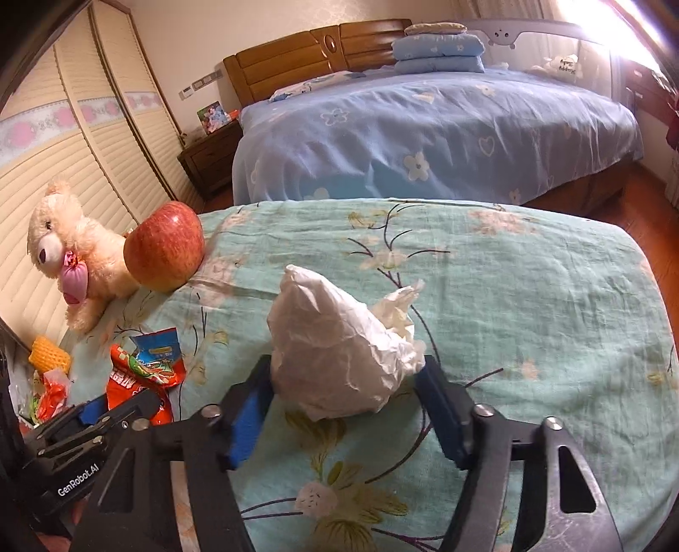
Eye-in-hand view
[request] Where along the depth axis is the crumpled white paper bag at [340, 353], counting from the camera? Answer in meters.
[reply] Close to 0.086 meters.
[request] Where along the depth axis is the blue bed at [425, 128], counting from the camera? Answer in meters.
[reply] Close to 0.305 meters.
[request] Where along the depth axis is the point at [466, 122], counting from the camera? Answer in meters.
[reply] Close to 0.309 meters.
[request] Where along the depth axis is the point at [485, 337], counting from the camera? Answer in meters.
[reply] Close to 0.117 meters.
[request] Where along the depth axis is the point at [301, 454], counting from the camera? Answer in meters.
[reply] Close to 0.106 meters.
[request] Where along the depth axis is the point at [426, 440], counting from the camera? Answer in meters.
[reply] Close to 0.097 meters.
